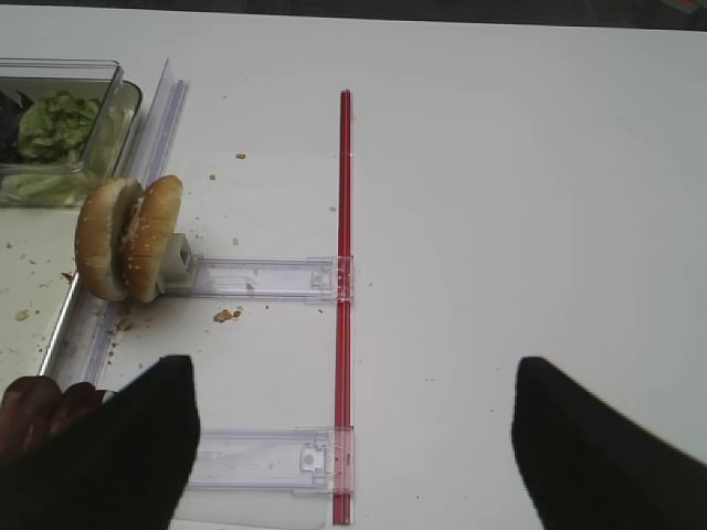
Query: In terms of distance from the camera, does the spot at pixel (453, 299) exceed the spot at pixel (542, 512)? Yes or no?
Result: Yes.
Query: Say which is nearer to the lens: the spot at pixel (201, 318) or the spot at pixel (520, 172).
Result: The spot at pixel (201, 318).
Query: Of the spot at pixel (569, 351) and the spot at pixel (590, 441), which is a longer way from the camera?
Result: The spot at pixel (569, 351).
